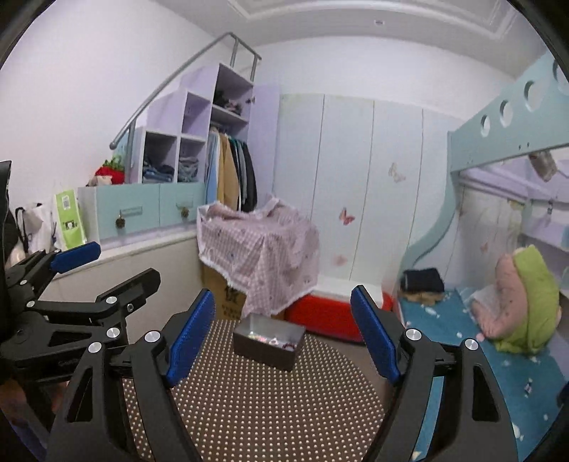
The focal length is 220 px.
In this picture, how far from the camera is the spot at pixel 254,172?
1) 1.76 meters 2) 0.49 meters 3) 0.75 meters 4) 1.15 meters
1)
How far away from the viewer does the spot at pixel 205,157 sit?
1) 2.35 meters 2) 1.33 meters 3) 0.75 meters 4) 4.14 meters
2)
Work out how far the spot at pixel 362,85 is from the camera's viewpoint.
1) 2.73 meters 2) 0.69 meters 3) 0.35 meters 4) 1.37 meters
4)
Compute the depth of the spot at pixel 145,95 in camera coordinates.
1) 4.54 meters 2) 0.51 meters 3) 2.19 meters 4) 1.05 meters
4)
